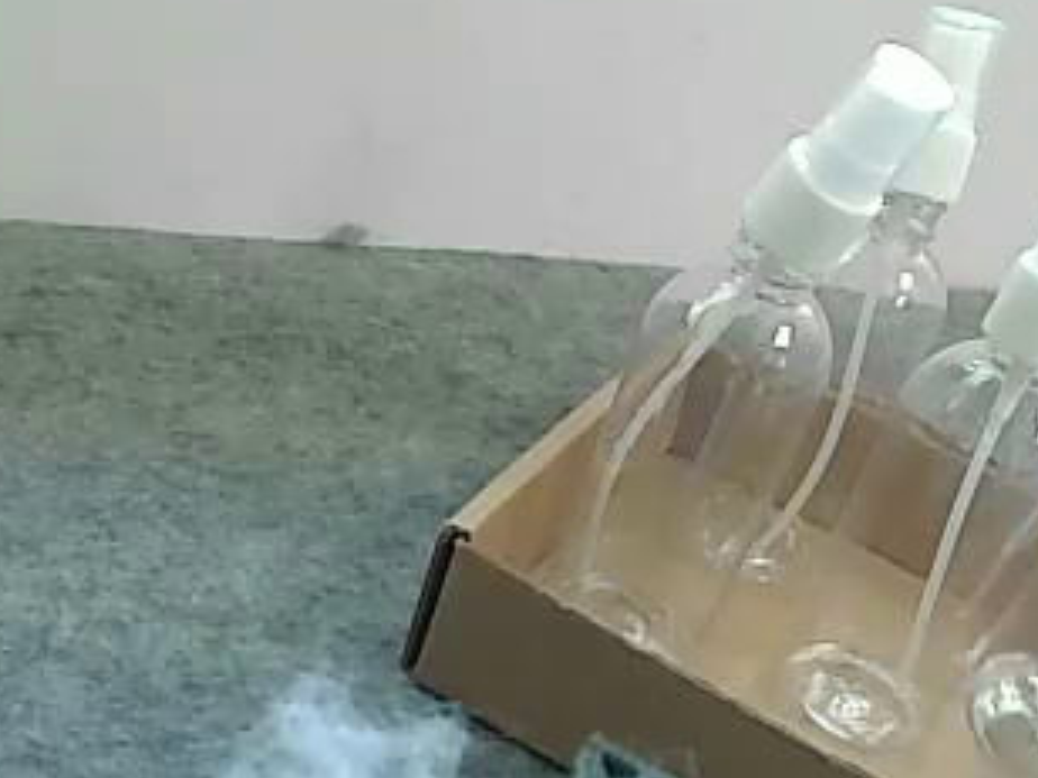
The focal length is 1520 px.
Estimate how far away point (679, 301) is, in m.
0.332
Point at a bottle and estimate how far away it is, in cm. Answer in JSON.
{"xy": [726, 382], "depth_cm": 32.6}
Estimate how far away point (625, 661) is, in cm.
30.2
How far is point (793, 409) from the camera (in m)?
0.330
